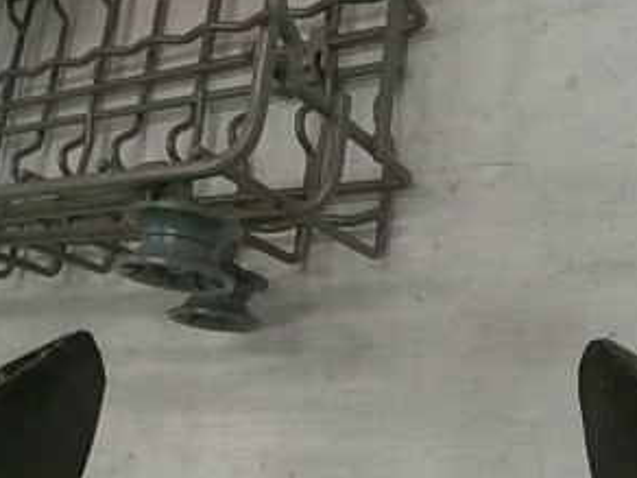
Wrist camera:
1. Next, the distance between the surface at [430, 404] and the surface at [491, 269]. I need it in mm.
45 mm
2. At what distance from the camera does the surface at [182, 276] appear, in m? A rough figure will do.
0.22 m
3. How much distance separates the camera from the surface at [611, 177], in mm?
244 mm
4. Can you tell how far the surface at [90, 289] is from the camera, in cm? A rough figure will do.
35 cm
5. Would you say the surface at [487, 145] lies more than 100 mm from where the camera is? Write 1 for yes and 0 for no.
1
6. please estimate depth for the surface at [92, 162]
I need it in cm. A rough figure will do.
36 cm
